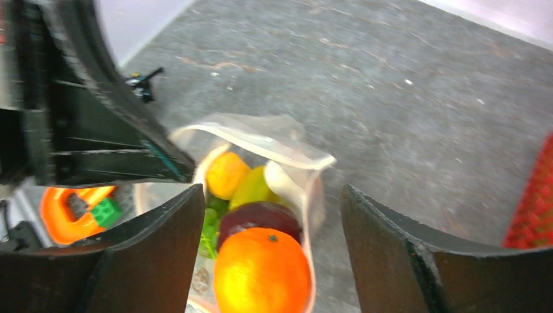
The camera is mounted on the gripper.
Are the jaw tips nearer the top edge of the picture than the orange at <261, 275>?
yes
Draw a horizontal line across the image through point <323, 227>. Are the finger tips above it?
yes
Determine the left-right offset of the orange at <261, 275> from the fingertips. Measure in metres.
0.007 to the left
